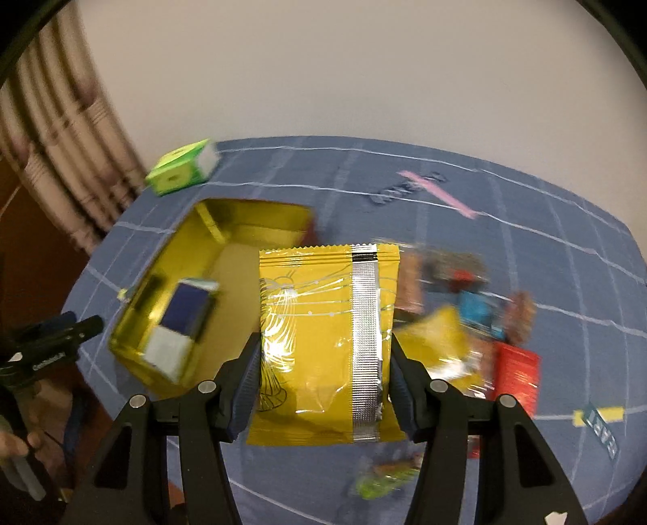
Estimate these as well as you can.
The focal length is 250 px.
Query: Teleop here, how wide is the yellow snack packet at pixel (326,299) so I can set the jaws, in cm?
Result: Roughly 5.4 centimeters.
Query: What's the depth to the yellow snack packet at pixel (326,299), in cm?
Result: Roughly 10.9 centimeters.
